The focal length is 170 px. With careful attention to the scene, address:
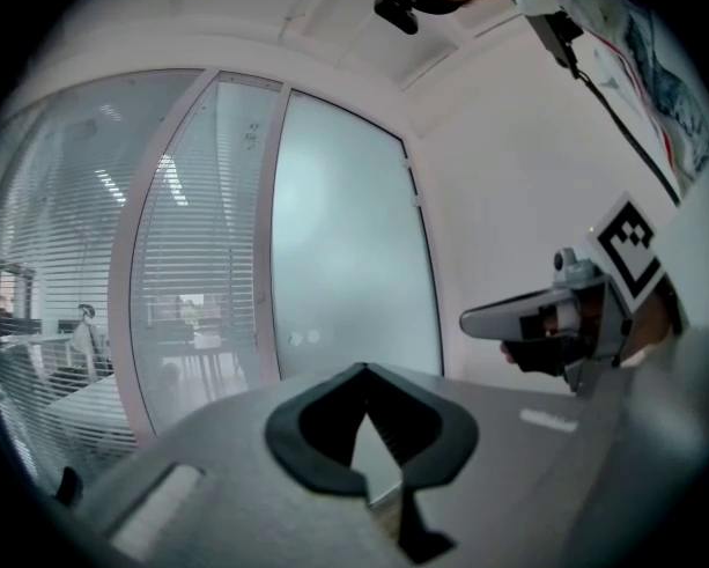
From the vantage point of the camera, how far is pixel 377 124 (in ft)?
3.012

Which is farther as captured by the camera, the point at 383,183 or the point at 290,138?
the point at 383,183

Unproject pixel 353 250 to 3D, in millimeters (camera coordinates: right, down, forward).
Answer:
(-5, -135, 688)

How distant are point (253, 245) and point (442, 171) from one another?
136.3cm

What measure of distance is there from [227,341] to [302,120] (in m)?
0.984

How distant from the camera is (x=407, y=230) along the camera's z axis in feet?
2.943

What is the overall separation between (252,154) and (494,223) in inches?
50.16

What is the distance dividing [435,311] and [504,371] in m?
0.604

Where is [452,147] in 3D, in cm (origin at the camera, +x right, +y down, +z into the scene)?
(73.6, -102.0, 98.8)

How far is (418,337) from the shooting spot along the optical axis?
2.688 feet

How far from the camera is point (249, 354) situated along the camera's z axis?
16.68 inches

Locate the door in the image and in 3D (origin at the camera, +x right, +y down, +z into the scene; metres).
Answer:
(346, 251), at (-0.032, -0.127, 0.670)

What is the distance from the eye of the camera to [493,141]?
74.7 cm

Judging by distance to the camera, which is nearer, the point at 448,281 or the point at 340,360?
the point at 340,360

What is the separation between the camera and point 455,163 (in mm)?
1000

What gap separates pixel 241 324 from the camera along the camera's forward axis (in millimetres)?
426

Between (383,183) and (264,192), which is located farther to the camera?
(383,183)

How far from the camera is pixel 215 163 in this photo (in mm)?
413
